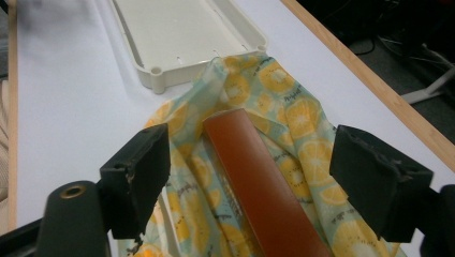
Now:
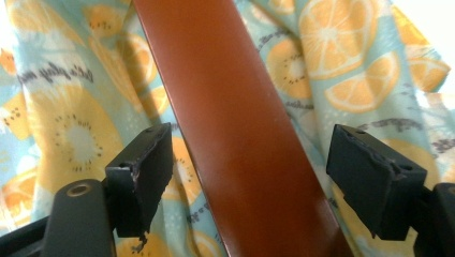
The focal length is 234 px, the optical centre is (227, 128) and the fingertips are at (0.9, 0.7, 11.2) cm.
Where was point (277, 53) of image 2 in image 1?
[284, 167]
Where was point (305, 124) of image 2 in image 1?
[308, 213]
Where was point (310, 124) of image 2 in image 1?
[312, 213]
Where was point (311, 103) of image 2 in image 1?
[311, 199]
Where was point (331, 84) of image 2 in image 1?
[321, 189]
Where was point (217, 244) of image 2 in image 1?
out of view
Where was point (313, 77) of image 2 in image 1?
[311, 185]
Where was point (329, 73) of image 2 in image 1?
[319, 183]
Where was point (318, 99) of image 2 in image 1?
[315, 197]
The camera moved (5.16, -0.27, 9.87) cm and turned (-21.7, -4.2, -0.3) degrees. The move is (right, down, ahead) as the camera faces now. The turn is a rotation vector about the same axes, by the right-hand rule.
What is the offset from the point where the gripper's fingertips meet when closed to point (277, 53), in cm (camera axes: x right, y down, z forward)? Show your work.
Same point in image 1: (284, 167)
Lens distortion: small
Without the rotation = (284, 167) rotated by (21.7, 4.2, 0.3) degrees = (303, 77)
Parallax in x = 303 - 277 = 26 px
Pixels from centre = 303 - 227 = 76 px
Depth = (focal length × move right - pixels from centre × move ahead) / parallax = (234 × 5.16 - 76 × 9.87) / 26 = (1207.44 - 750.12) / 26 = 457.32 / 26 = 17.6 cm
Right of the camera = (x - centre x) × depth / focal length = (277 - 227) × 17.6 / 234 = 3.8 cm
Down from the camera = (y - centre y) × depth / focal length = (53 - 128) × 17.6 / 234 = -5.6 cm
From the fingertips = (right, down, depth) - fingertips = (3.8, -5.6, 17.6) - (0.9, 0.7, 11.2) = (2.9, -6.3, 6.4) cm
Between the fingers? no
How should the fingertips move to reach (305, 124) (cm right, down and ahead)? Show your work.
Same point in image 1: (308, 213)
Lens distortion: small
Without the rotation = (308, 213) rotated by (21.7, 4.2, 0.3) degrees = (322, 122)
Parallax in x = 322 - 305 = 17 px
Pixels from centre = 322 - 227 = 95 px
Depth = (focal length × move right - pixels from centre × move ahead) / parallax = (234 × 5.16 - 95 × 9.87) / 17 = (1207.44 - 937.65) / 17 = 269.79 / 17 = 15.9 cm
Right of the camera = (x - centre x) × depth / focal length = (305 - 227) × 15.9 / 234 = 5.3 cm
Down from the camera = (y - centre y) × depth / focal length = (124 - 128) × 15.9 / 234 = -0.3 cm
From the fingertips = (right, down, depth) - fingertips = (5.3, -0.3, 15.9) - (0.9, 0.7, 11.2) = (4.4, -1.0, 4.7) cm
Between the fingers? no
